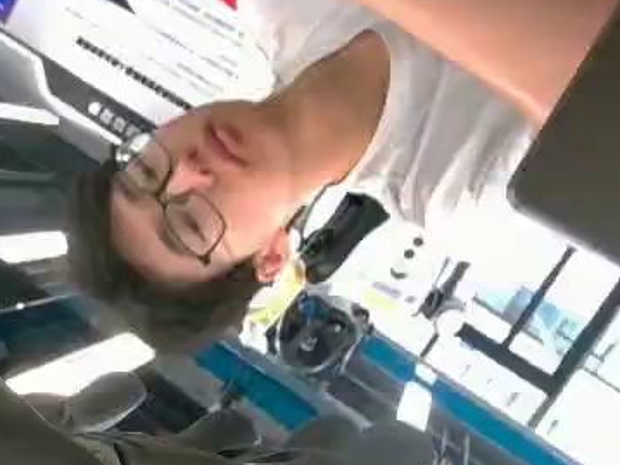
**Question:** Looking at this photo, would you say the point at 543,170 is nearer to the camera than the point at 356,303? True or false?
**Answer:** true

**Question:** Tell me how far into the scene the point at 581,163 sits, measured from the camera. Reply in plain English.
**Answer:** Relative to the camera, the point at 581,163 sits at a depth of 18.3 cm.

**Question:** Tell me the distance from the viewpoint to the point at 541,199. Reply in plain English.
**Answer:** The range from the camera to the point at 541,199 is 18.3 cm.

